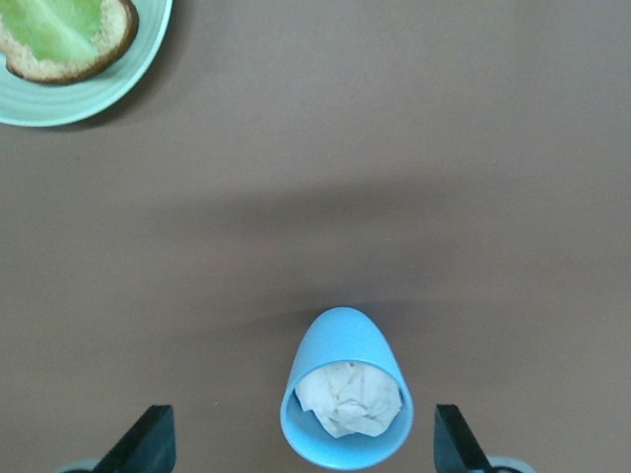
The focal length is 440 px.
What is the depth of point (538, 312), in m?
0.357
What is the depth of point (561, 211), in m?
0.335
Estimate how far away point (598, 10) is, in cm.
29.7
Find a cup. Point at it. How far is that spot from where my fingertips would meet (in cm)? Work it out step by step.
Where the fingertips would meet: pixel (305, 414), depth ≈ 16.4 cm
Cup: pixel (344, 336), depth ≈ 28.7 cm
Forward = object depth - fingertip depth = 28.7 - 16.4 = 12.3 cm
Right of the fingertips ≈ 1.7 cm
Down from the fingertips ≈ -0.4 cm
Total distance = sqrt(forward^2 + right^2 + down^2) = sqrt(12.3^2 + 1.7^2 + (-0.4)^2) = 12.4 cm
